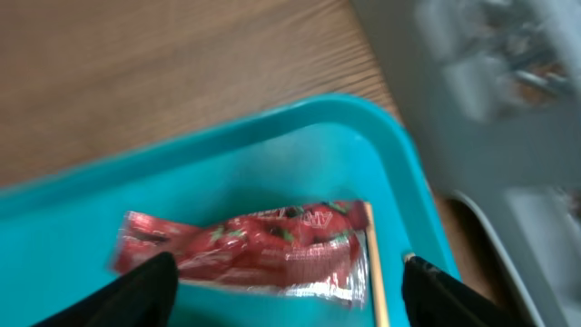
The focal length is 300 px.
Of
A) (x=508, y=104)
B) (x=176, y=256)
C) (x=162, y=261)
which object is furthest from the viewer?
(x=176, y=256)

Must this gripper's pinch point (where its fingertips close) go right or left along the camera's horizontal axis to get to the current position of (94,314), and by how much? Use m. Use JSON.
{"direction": "left", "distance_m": 0.038}

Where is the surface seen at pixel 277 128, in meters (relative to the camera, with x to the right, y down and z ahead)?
(-0.008, -0.021, 0.171)

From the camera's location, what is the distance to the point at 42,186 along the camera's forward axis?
0.154 m

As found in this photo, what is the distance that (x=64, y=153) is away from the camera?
0.167 meters

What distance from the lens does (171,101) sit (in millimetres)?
175

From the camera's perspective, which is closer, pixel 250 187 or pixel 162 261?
pixel 162 261

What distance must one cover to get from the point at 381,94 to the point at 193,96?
0.115 m

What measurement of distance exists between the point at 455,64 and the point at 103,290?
0.500ft

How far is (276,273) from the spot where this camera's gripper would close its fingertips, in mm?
53

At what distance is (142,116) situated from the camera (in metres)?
0.173

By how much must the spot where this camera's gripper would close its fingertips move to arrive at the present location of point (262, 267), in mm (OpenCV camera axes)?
(-13, 17, 50)

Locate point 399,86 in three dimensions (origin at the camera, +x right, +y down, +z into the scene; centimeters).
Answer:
(6.3, -4.5, 17.1)

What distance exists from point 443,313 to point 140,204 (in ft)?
0.512

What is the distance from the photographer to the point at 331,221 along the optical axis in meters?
0.157

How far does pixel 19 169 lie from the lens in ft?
0.540

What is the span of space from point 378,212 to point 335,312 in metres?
0.064

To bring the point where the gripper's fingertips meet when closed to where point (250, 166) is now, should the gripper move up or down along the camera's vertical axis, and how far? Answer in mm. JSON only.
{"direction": "up", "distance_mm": 32}

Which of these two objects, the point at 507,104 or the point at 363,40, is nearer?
the point at 507,104

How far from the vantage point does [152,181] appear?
0.168 meters

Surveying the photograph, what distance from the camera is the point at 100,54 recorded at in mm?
173

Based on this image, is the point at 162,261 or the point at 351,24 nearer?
the point at 162,261

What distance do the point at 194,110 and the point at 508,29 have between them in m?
0.154

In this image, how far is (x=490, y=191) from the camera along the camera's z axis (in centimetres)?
13.8

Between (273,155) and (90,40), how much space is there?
12.9 cm

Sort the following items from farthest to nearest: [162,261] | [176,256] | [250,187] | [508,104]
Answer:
[250,187] > [176,256] > [508,104] > [162,261]

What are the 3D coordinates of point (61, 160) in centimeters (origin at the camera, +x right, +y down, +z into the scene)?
(-13.2, -0.2, 16.7)
